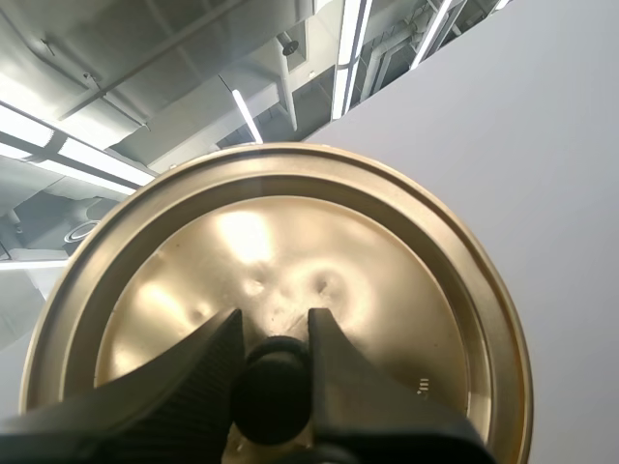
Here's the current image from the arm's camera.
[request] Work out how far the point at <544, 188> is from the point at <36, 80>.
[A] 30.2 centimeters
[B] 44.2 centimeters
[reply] A
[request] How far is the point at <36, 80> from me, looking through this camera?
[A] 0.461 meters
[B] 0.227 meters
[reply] B
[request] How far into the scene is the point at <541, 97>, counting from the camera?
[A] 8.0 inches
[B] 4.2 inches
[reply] A
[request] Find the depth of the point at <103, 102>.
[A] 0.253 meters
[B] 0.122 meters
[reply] A
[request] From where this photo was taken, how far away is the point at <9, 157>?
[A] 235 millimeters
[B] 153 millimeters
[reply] A
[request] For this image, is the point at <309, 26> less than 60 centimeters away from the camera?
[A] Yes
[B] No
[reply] A
